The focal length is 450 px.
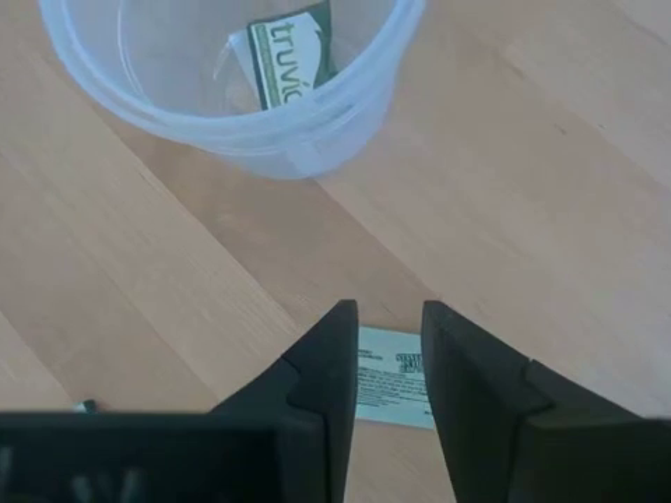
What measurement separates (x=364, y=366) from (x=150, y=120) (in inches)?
4.73

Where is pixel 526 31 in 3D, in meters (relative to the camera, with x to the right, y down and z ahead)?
(0.083, -0.096, 0.194)

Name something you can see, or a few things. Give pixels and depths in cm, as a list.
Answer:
- Truvia sachet (288, 56): 19.9 cm

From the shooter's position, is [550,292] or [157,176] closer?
[550,292]

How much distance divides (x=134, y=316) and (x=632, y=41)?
244 millimetres

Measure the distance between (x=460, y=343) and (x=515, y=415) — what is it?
0.02m

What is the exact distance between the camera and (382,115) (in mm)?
194

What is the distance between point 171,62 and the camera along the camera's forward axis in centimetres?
17.9

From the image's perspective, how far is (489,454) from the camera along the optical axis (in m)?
0.07

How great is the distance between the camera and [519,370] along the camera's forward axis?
7.0cm

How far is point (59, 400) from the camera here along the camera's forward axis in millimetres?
198

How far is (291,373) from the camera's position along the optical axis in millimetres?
69

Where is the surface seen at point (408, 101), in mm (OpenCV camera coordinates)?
(32, -65, 197)

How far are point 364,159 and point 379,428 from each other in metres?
0.11

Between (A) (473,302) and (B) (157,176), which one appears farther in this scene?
(B) (157,176)

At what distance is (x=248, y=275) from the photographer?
0.20 m

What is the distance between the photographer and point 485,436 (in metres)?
0.07
